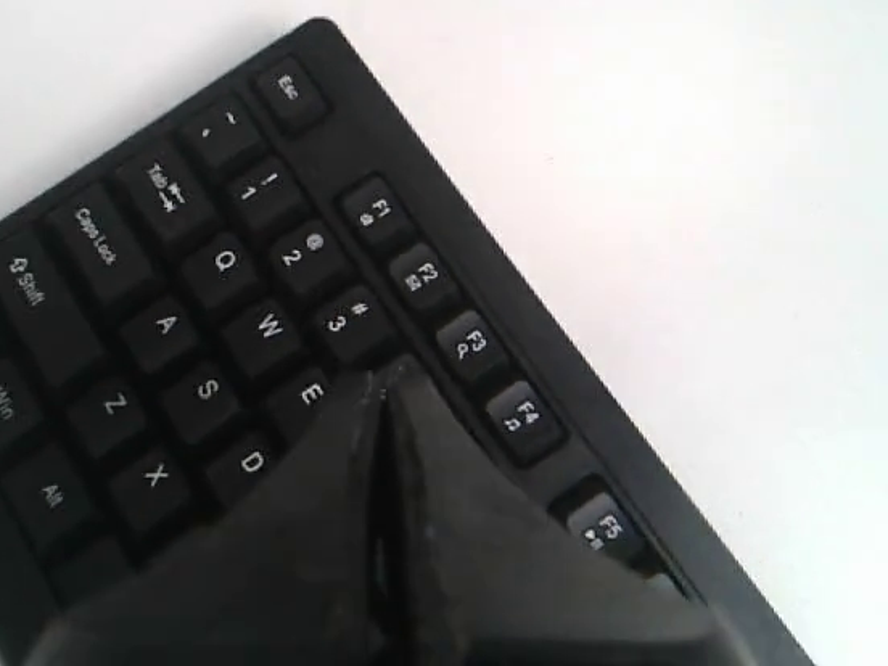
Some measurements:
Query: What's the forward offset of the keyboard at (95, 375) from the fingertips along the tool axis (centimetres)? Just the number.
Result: 6.0
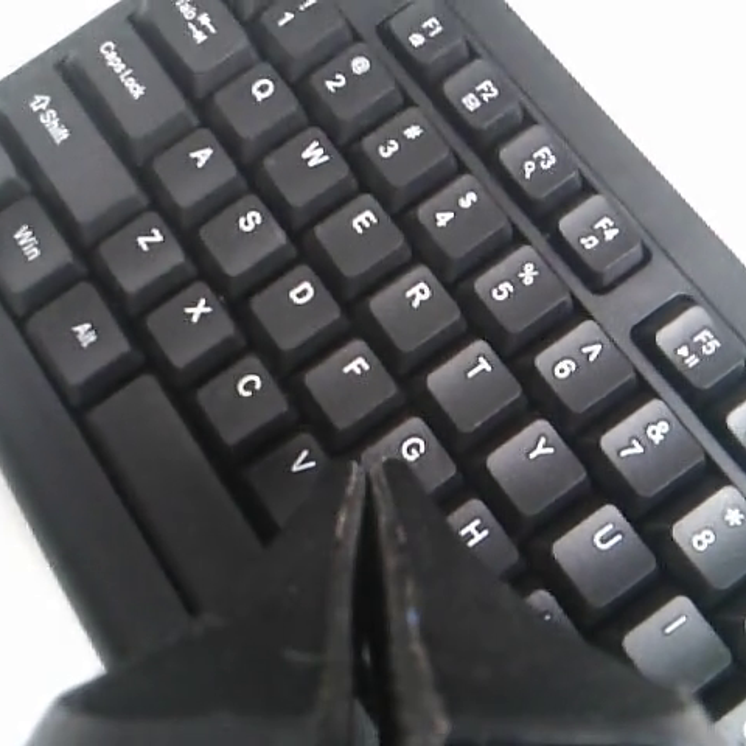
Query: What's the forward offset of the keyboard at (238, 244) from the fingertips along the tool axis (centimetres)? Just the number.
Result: 5.4
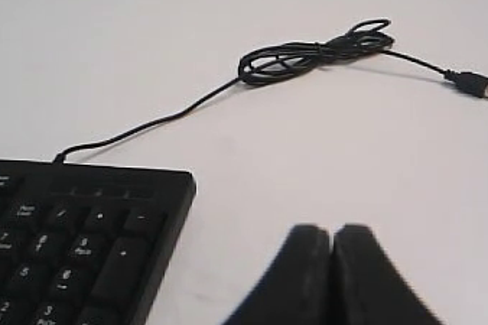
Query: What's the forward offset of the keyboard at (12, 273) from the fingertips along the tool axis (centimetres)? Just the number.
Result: 17.7
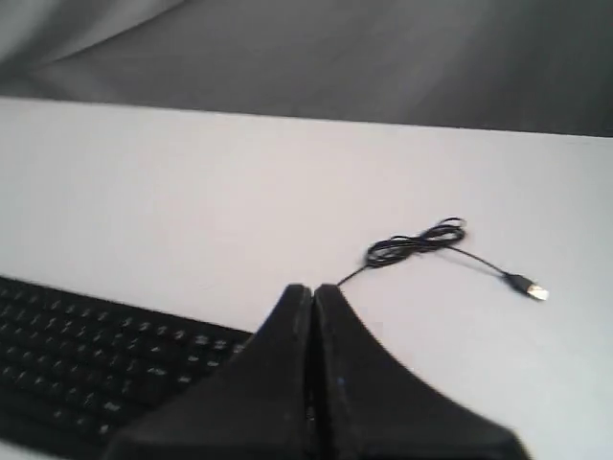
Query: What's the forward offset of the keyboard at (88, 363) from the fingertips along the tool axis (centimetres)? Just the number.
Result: 26.7
